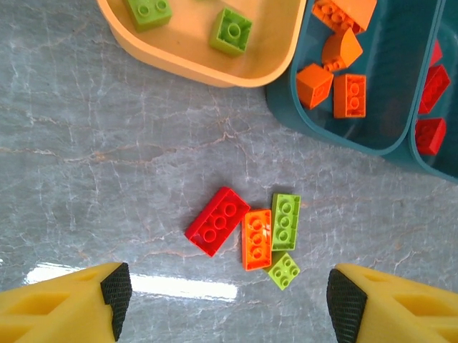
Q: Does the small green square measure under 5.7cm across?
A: Yes
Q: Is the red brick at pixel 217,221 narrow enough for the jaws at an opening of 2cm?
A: No
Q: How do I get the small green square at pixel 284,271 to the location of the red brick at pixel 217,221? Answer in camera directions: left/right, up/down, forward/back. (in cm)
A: Left by 7.4cm, up by 6.2cm, back by 3.4cm
